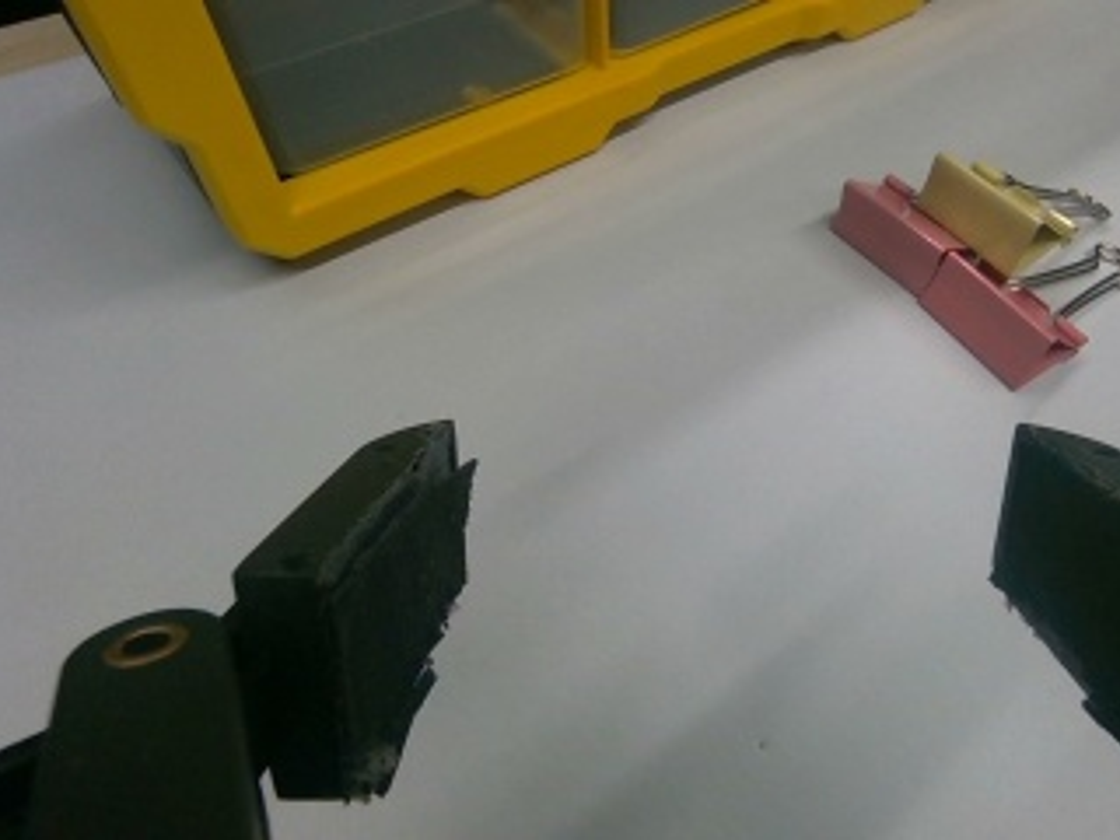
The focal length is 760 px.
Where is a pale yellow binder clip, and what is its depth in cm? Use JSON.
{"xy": [1006, 215], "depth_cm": 22.3}
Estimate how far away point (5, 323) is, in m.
0.23
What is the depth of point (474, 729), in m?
0.16
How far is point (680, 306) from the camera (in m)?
0.24
